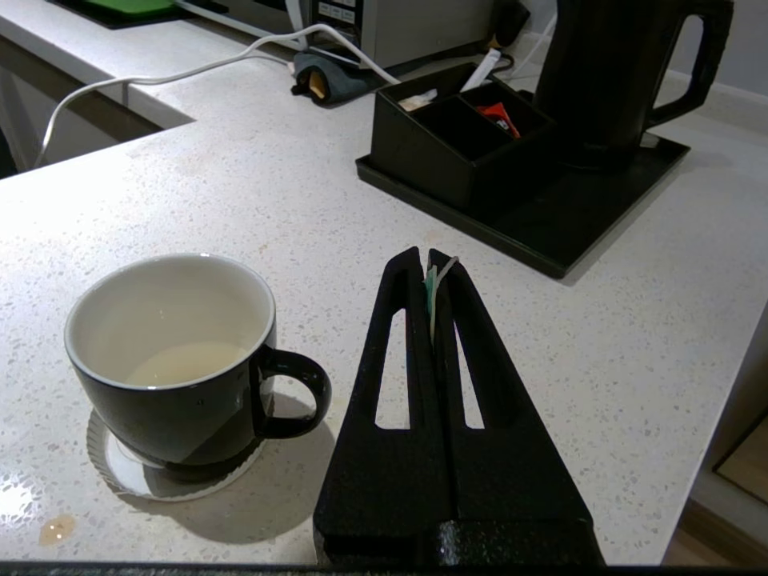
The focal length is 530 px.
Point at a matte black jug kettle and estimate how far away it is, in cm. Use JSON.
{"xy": [611, 49], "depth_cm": 50.7}
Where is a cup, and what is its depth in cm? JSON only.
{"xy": [177, 358], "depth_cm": 27.1}
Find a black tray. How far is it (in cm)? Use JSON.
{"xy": [547, 226], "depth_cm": 48.6}
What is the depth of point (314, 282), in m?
0.404
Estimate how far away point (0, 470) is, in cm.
26.8
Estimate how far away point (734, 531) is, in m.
1.047
